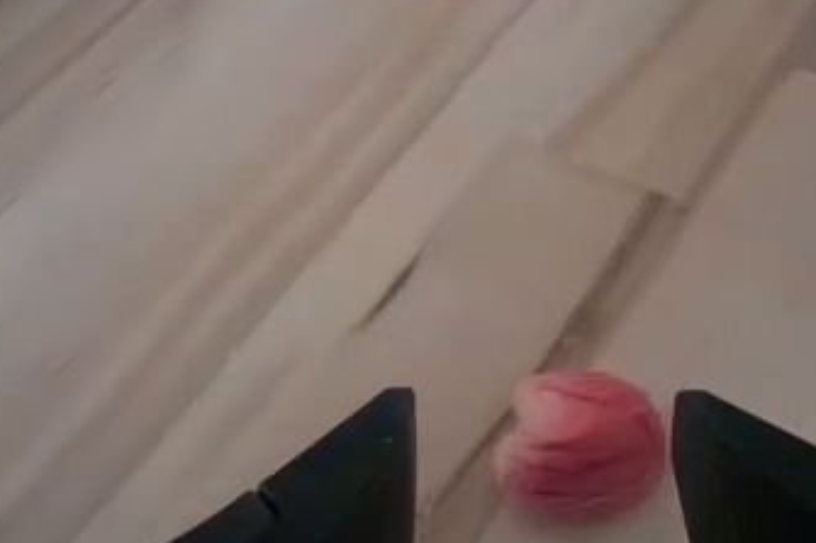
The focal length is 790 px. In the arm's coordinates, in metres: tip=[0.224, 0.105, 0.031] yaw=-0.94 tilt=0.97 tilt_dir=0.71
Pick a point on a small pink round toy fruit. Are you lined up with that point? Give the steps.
Small pink round toy fruit: pixel (578, 449)
Going straight down, the gripper lands at: (559, 524)
Error right in the image ~ 0.004 m
Error up in the image ~ 0.008 m
Image right, in the arm's axes = (cos(yaw), sin(yaw)) = (cos(-0.94), sin(-0.94)) = (0.590, -0.808)
Image up, in the arm's axes = (-sin(yaw), cos(yaw)) = (0.808, 0.590)
Move = error right * image right + error up * image up = 0.004 * (0.590, -0.808) + 0.008 * (0.808, 0.590) = (0.009, 0.001) m
New position = tip + move = (0.224, 0.105) + (0.009, 0.001) = (0.233, 0.106) m
Distance to move = sqrt(0.009**2 + 0.001**2) = 0.009 m
Lined up (within 0.02 m)? 0.009 < 0.02, so yes
